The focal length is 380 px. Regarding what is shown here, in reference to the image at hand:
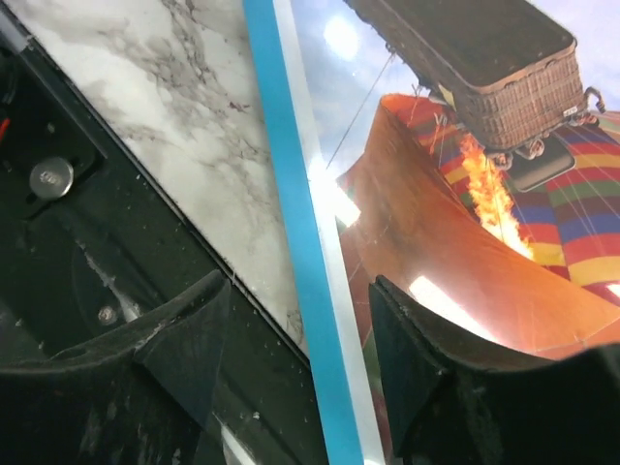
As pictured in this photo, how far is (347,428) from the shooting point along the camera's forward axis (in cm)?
21.8

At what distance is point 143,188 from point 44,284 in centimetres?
9.2

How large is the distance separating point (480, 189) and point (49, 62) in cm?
31.6

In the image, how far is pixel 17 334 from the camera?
249 mm

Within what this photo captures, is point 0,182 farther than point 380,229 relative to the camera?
Yes

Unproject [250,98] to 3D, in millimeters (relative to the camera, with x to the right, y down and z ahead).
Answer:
(-44, -95, 263)

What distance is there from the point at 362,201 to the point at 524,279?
0.11m

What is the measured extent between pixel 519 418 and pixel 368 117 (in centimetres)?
22.3

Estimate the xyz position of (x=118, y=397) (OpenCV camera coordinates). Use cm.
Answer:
(-3.4, 2.8, 6.6)

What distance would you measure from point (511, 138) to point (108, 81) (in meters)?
0.28

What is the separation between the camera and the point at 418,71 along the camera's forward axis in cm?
24.8

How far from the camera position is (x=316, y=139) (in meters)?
0.25

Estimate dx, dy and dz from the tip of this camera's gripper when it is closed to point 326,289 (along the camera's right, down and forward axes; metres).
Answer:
(0.014, 0.013, 0.079)

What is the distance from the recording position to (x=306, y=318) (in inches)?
8.88

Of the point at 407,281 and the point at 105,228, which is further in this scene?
the point at 105,228

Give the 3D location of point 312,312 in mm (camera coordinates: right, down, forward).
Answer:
(0, 46, 226)

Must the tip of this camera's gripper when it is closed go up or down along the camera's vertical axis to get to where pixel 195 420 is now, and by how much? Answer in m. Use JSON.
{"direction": "down", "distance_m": 0.033}

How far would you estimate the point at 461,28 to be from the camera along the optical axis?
0.25 m

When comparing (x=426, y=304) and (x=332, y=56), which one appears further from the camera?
(x=332, y=56)

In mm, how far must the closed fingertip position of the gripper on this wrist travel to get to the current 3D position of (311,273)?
81

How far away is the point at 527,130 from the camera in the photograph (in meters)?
0.24

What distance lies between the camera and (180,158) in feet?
0.86

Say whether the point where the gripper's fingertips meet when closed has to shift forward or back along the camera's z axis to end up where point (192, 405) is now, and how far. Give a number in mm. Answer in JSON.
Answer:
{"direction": "back", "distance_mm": 45}

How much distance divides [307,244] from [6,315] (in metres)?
0.21

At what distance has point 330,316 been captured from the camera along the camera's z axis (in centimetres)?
22.6
